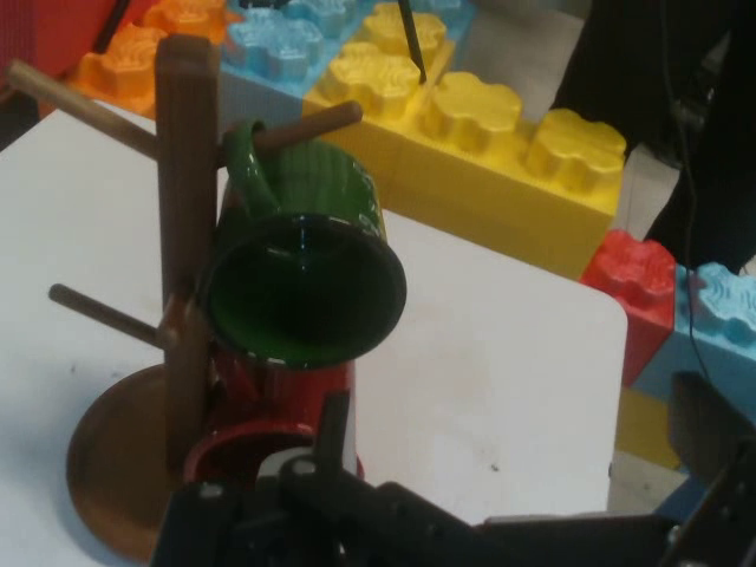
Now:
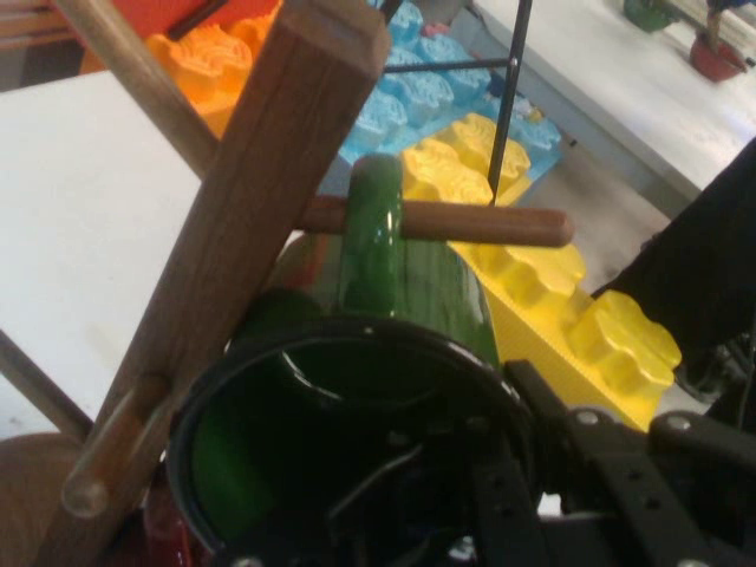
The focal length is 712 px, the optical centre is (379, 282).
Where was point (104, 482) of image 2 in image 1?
[176, 329]
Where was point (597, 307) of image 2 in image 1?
[540, 129]
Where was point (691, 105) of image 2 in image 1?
out of view
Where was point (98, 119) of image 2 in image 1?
[75, 146]
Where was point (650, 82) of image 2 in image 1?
out of view
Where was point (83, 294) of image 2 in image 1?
[125, 276]
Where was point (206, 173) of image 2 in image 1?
[157, 158]
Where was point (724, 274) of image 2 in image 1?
[639, 56]
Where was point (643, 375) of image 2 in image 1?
[594, 170]
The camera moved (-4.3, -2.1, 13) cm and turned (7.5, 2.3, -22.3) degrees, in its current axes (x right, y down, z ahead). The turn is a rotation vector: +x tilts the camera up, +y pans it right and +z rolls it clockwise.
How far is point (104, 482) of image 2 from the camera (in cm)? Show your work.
In image 1: (176, 329)
Lens distortion: small
Without the rotation = (176, 329) rotated by (-7.5, -2.3, 22.3) degrees = (122, 334)
Shift in y = 334 - 482 = -148 px
Pixels from centre = 334 - 282 = 52 px
Depth = (focal length × move down - pixels from centre × move ahead) / shift = (712 × (-2.1) - 52 × 13) / (-148) = (-1495.2 - 676) / (-148) = -2171.2 / (-148) = 14.7 cm
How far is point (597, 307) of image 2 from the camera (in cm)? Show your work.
In image 1: (540, 129)
Lens distortion: small
Without the rotation = (540, 129) rotated by (-7.5, -2.3, 22.3) degrees = (536, 288)
Shift in x = 536 - 597 = -61 px
Pixels from centre = 536 - 379 = 157 px
Depth = (focal length × move right - pixels from centre × move ahead) / shift = (712 × (-4.3) - 157 × 13) / (-61) = (-3061.6 - 2041) / (-61) = -5102.6 / (-61) = 83.6 cm
